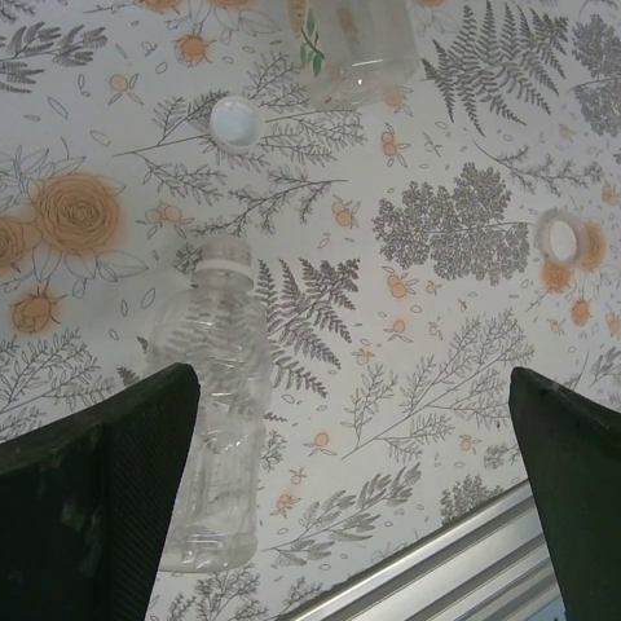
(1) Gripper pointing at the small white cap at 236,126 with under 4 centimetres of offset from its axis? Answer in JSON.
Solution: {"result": false}
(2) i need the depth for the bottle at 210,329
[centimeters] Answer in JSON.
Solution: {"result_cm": 28.7}
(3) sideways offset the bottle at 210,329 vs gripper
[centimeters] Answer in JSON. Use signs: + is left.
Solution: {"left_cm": 8.0}
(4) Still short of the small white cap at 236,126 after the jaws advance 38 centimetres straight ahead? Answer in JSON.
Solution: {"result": false}
